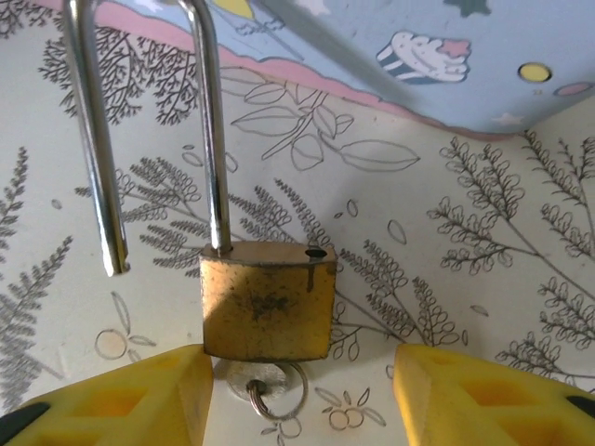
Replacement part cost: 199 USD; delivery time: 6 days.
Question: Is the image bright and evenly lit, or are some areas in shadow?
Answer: Some areas of the image are in shadow, particularly towards the lower part.

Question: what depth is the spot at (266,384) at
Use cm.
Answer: 9.4 cm

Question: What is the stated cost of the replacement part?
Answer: The stated cost of the replacement part is 199 USD.

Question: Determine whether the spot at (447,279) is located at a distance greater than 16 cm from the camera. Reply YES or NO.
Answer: NO

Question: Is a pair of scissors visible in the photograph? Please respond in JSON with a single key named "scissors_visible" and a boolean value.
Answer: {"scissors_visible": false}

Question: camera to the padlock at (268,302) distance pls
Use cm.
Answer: 7.8 cm

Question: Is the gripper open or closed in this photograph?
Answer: The gripper is open.

